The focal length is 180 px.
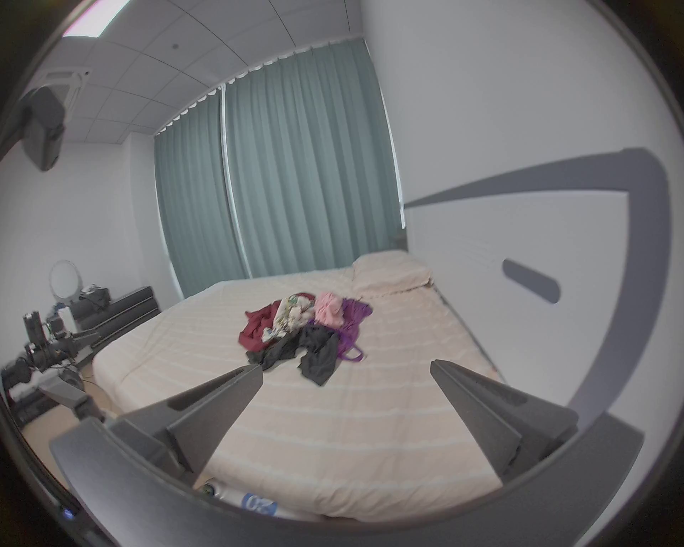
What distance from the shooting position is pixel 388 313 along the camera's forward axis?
0.753 m

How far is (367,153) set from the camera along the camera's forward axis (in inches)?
61.56

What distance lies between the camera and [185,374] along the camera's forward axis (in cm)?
50.2

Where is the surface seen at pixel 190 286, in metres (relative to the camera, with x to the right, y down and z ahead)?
(-2.339, 0.195, 2.375)

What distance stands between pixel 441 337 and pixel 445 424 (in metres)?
0.299

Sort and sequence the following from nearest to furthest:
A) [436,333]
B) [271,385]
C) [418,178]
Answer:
[271,385] → [436,333] → [418,178]

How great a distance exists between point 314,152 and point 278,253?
1.117m

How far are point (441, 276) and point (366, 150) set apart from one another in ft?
4.809

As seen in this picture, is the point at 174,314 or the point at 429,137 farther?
the point at 174,314

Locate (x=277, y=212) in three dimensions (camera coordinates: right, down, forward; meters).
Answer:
(-0.672, -0.650, 1.839)

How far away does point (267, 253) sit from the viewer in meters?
1.999

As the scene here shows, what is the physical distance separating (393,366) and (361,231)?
4.960 ft

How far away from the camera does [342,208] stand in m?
1.755

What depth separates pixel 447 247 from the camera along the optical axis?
0.628 metres

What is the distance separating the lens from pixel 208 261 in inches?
85.17

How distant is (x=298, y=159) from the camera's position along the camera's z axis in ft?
5.403

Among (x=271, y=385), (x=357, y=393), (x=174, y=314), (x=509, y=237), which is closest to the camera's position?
(x=509, y=237)

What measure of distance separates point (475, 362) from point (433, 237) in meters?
0.558

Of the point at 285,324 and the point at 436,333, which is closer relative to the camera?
the point at 436,333

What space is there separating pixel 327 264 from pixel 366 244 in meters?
0.456

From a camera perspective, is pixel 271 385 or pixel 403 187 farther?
pixel 403 187

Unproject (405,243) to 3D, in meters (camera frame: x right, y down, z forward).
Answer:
(0.548, -0.261, 1.503)

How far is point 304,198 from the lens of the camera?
176.1 cm
